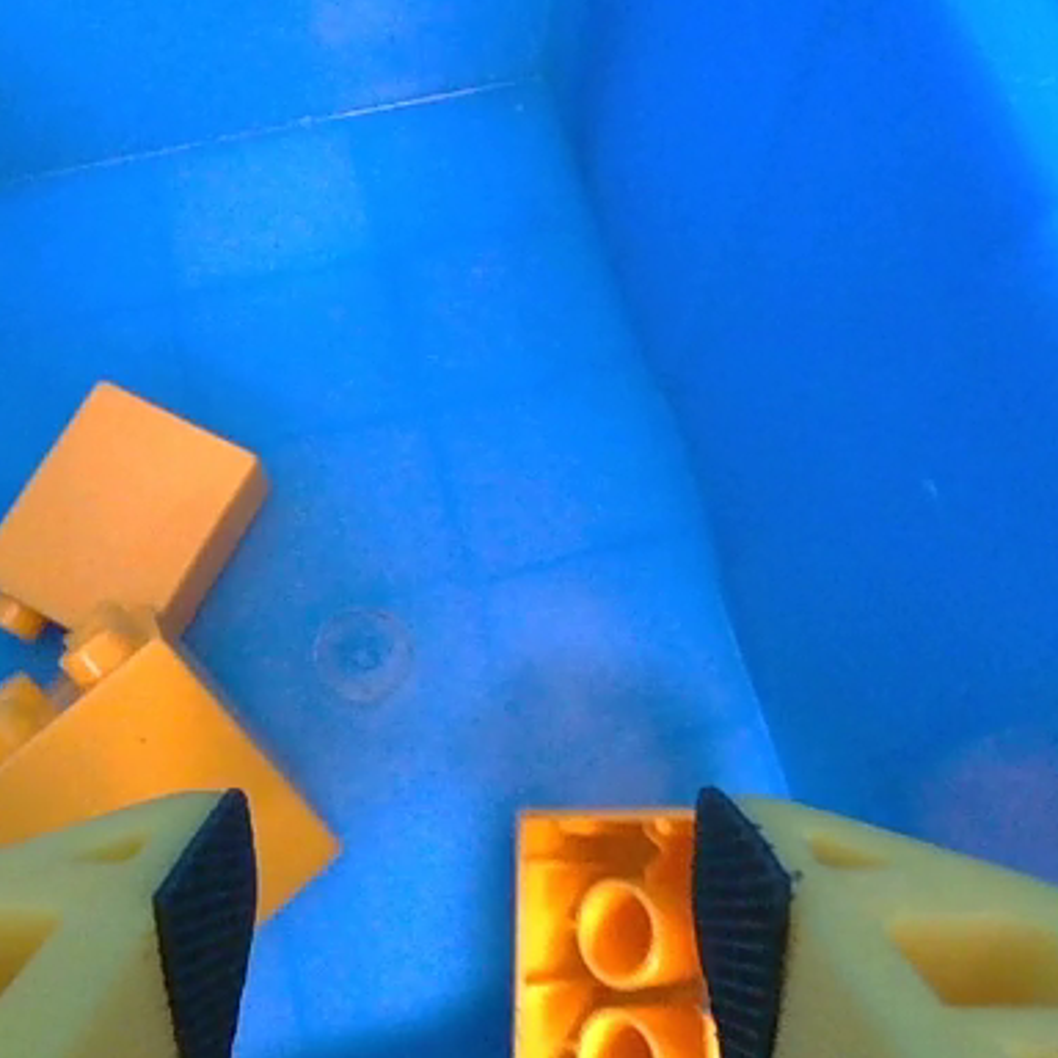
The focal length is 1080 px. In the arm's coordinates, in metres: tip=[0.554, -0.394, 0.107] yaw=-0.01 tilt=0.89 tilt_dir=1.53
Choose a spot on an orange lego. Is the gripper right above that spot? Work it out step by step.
Orange lego: at (604, 968)
Where the gripper would land: (452, 884)
Gap right in the image ≈ 0.019 m
Gap up in the image ≈ -0.011 m
Image right, in the arm's axes = (cos(yaw), sin(yaw)) = (cos(-0.01), sin(-0.01)) = (1.000, -0.010)
Image up, in the arm's axes = (-sin(yaw), cos(yaw)) = (0.010, 1.000)
Move = gap right × image right + gap up × image up = 0.019 × (1.000, -0.010) + (-0.011) × (0.010, 1.000) = (0.019, -0.011) m
Goal = tip + move = (0.554, -0.394) + (0.019, -0.011) = (0.573, -0.405) m
Length of the move = √(0.019² + (-0.011)²) = 0.022 m
Lined up (within 0.02 m)? 0.022 ≥ 0.02, so no
